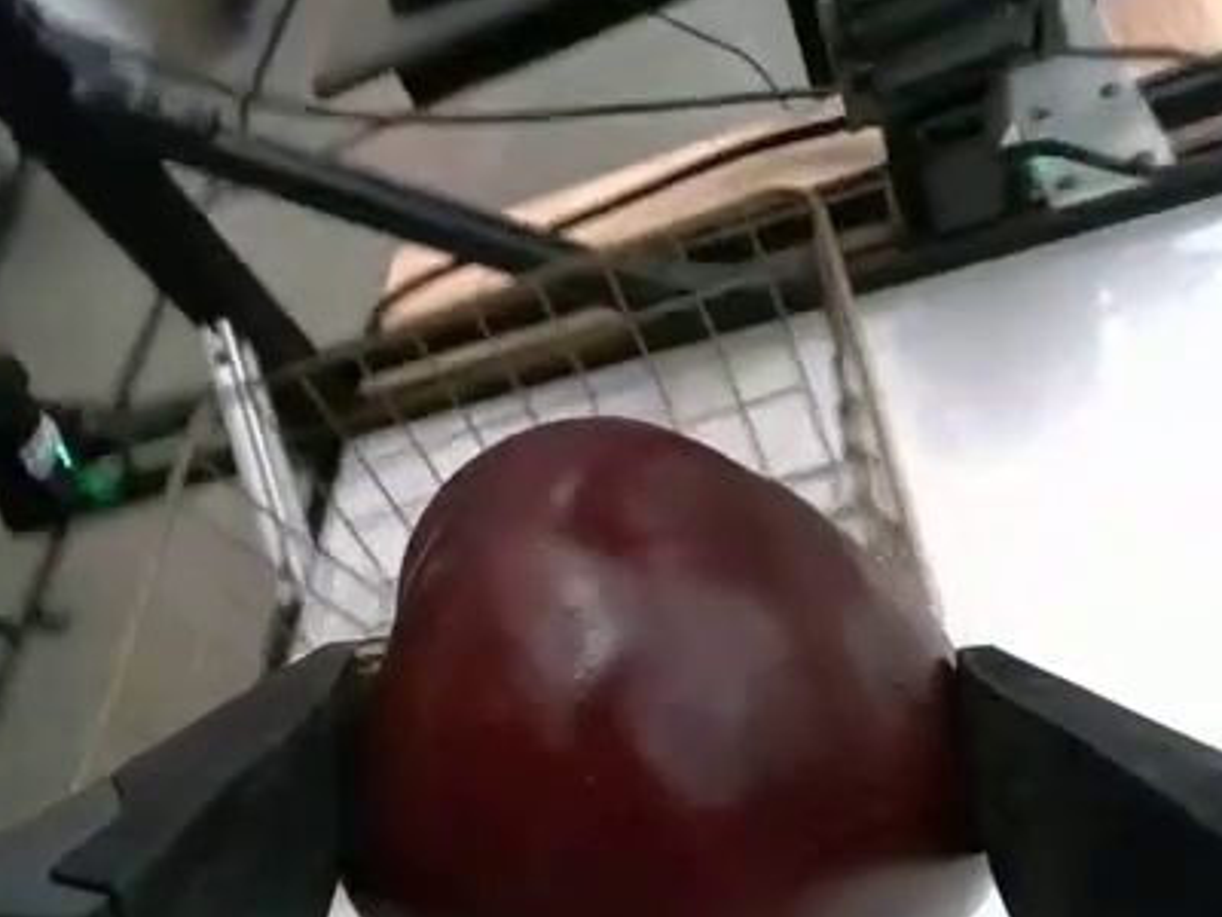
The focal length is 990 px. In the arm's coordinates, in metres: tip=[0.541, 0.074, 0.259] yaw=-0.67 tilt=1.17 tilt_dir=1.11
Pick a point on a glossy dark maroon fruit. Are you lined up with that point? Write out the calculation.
Glossy dark maroon fruit: at (649, 729)
Spot straight below the gripper: (651, 692)
Error right in the image: about 0.006 m
Error up in the image: about -0.016 m
Image right, in the arm's axes = (cos(yaw), sin(yaw)) = (cos(-0.67), sin(-0.67)) = (0.784, -0.621)
Image up, in the arm's axes = (-sin(yaw), cos(yaw)) = (0.621, 0.784)
Move = error right * image right + error up * image up = 0.006 * (0.784, -0.621) + (-0.016) * (0.621, 0.784) = (-0.005, -0.016) m
Target = tip + move = (0.541, 0.074) + (-0.005, -0.016) = (0.536, 0.058) m
Distance to move = sqrt((-0.005)^2 + (-0.016)^2) = 0.017 m
Lined up (within 0.02 m)? 0.017 < 0.02, so yes
